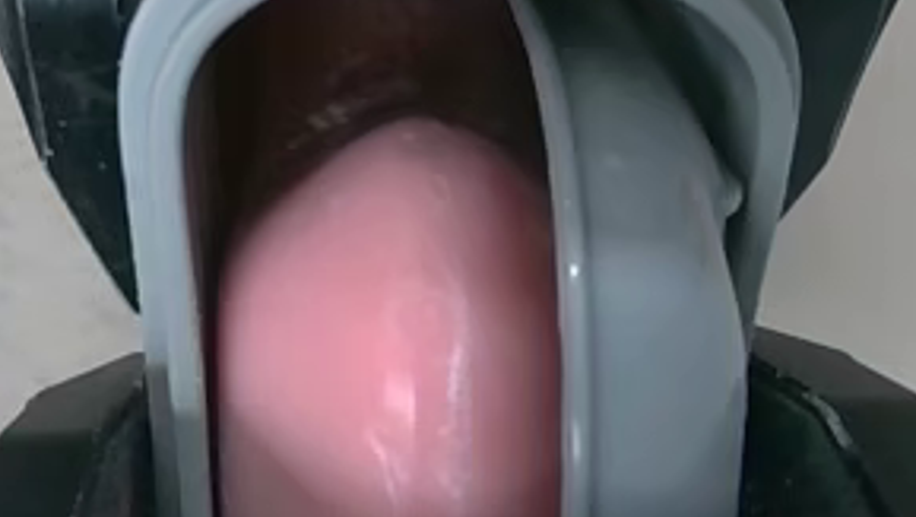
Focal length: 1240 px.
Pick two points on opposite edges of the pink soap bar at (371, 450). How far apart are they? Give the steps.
Physical size ≈ 2.0 cm
Edge pixels: (220, 447), (555, 455)
Apparent size = √((555 − 220)² + (455 − 447)²) = 335 px
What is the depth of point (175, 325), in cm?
7.5
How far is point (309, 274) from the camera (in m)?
0.071
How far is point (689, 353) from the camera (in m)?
0.068
